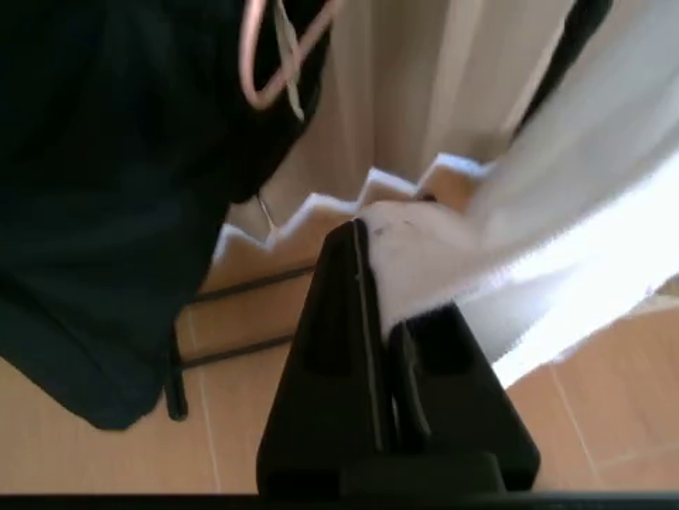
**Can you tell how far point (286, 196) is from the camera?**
about 115.4 centimeters

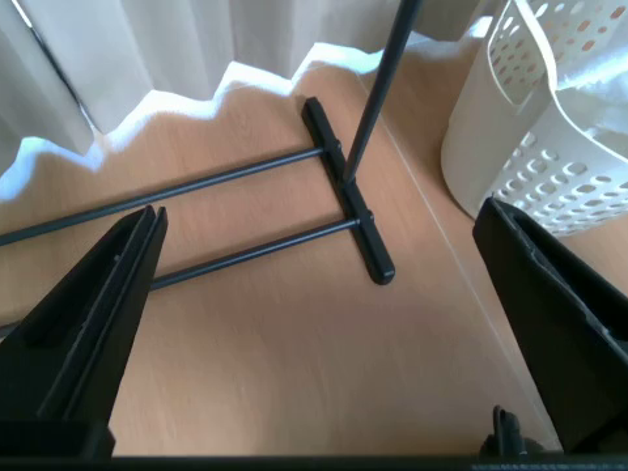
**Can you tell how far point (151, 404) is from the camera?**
about 64.9 centimeters

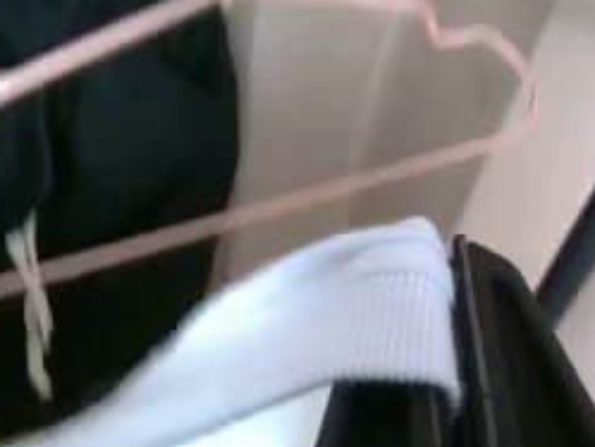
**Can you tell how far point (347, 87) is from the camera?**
about 69.3 centimeters

